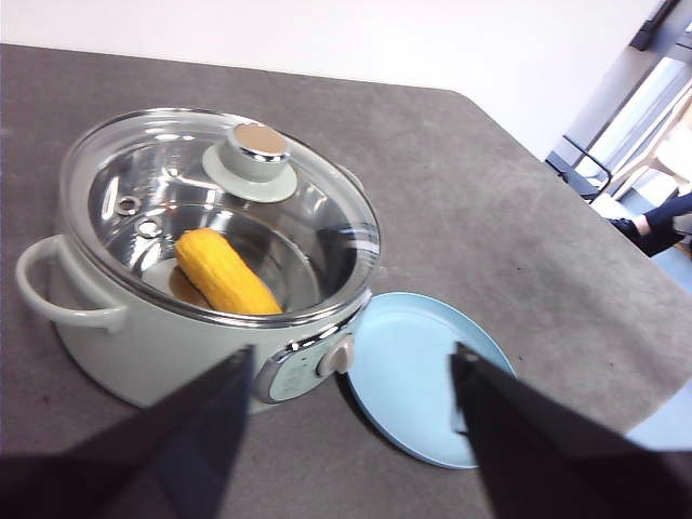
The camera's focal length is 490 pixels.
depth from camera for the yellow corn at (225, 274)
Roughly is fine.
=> I'd say 39 cm.
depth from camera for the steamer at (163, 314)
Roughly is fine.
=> I'd say 29 cm.
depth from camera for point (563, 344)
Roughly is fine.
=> I'd say 64 cm.
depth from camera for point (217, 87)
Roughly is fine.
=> I'd say 78 cm.
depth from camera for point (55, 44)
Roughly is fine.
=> I'd say 70 cm.
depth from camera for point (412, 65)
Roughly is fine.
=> I'd say 108 cm.
